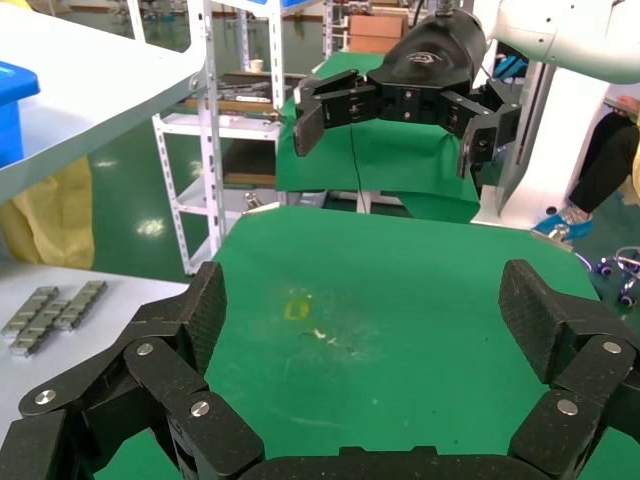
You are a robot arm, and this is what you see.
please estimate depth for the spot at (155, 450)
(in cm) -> ~42.9 centimeters
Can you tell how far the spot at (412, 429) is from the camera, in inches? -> ~18.1 inches
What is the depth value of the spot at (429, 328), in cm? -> ~59.1 centimeters
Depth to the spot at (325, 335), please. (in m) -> ~0.573 meters
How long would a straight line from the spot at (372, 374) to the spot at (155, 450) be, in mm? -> ~248 millimeters
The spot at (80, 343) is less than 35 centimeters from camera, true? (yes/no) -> No
